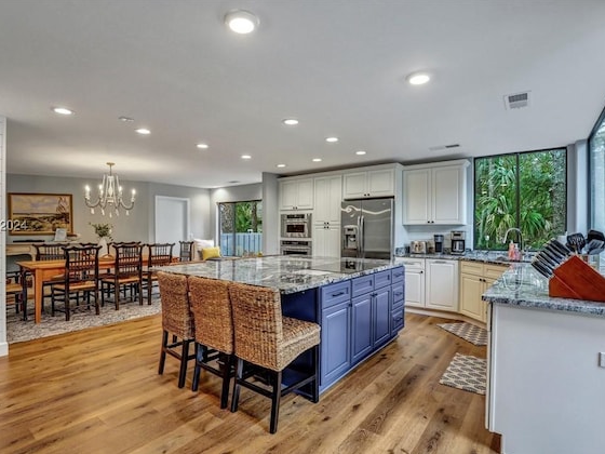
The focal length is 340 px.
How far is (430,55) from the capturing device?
211cm

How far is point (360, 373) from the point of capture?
3.02 m

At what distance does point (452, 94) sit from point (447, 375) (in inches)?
93.7

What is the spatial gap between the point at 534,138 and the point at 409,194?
5.68 ft

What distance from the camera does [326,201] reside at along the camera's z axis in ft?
19.7

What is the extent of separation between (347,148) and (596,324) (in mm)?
3373

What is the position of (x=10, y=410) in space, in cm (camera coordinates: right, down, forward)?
(-206, 129, 228)

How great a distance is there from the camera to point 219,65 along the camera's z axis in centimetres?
221

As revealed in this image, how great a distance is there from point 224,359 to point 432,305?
3349mm

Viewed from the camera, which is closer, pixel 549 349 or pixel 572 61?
pixel 549 349

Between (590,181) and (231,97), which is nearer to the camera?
(231,97)

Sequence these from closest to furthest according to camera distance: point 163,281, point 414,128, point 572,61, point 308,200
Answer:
point 572,61 → point 163,281 → point 414,128 → point 308,200

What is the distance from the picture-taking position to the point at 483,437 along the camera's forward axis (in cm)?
212

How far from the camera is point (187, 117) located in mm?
3253

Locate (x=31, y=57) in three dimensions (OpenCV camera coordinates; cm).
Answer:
(-173, -108, 208)

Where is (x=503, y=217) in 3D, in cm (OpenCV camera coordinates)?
(299, -14, 514)

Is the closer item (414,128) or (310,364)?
(310,364)

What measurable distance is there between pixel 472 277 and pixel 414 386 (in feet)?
7.71

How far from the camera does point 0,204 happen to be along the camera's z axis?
321 cm

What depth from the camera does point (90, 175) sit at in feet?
23.5

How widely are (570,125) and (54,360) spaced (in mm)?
5720

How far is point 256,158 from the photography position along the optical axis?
17.2 ft

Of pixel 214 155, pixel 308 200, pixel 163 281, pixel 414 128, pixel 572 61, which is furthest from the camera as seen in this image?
pixel 308 200
